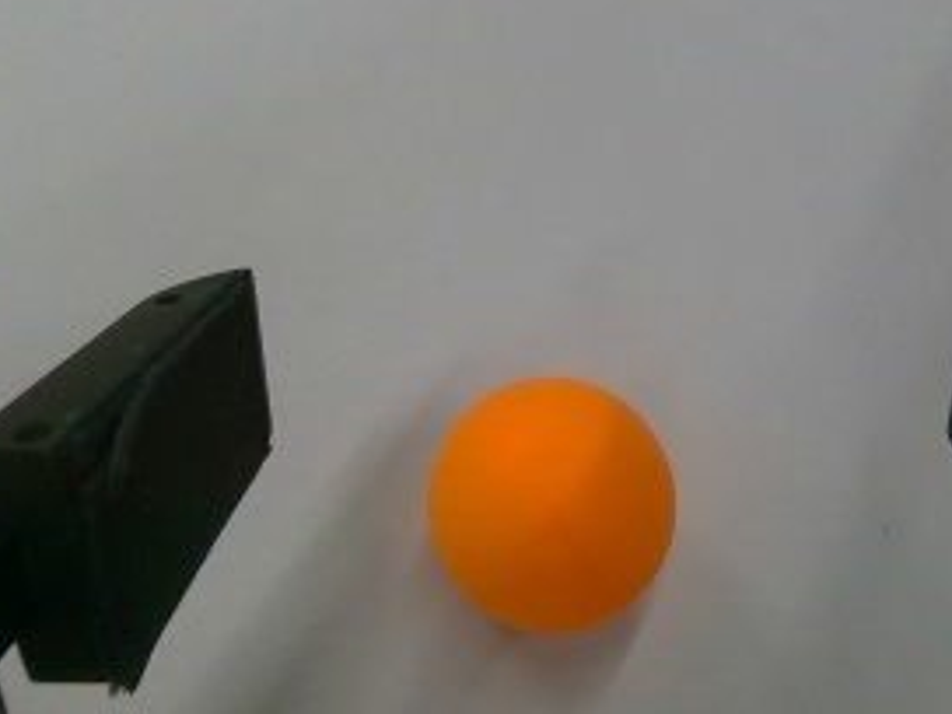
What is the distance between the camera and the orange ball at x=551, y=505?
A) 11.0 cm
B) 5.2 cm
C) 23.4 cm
A
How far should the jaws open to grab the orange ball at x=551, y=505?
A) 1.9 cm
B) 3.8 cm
B
